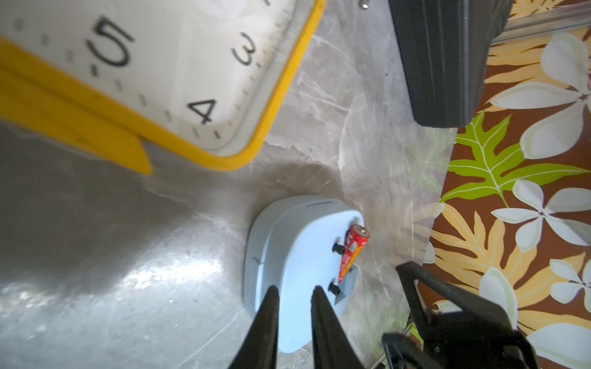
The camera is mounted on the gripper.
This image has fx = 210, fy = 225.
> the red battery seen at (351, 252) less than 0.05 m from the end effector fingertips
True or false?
False.
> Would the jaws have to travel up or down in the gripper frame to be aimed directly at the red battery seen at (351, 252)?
Down.
